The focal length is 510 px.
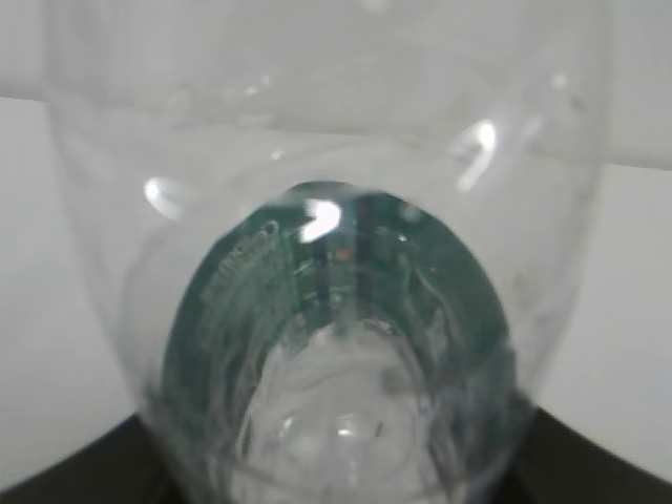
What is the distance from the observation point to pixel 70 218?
0.345 metres

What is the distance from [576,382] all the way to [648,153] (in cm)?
25.6

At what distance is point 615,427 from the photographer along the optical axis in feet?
0.738

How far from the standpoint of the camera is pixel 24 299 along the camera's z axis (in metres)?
0.288

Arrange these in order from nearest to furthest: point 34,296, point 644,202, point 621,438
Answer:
point 621,438
point 34,296
point 644,202

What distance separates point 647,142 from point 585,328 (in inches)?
8.49

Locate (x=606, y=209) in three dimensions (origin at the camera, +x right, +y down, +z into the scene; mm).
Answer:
(186, -17, 361)

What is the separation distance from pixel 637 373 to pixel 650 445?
0.040 metres

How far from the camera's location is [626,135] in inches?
16.18

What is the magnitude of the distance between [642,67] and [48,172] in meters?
0.447

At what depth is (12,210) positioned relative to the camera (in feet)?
1.165

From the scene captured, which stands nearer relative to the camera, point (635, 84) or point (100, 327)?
point (100, 327)

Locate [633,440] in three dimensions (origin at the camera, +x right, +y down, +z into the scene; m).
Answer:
(0.125, 0.088, 0.220)

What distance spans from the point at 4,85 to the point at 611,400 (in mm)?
576

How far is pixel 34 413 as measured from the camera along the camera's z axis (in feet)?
0.756

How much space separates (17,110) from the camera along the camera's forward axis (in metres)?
0.480

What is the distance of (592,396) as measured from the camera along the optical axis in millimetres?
238

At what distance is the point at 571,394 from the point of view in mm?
239

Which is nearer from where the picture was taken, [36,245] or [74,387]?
[74,387]

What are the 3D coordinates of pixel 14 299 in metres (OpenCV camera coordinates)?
(-0.179, 0.037, 0.288)

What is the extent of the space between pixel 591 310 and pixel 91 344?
264mm

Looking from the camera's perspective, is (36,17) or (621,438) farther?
(36,17)

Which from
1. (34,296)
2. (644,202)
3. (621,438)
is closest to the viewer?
(621,438)
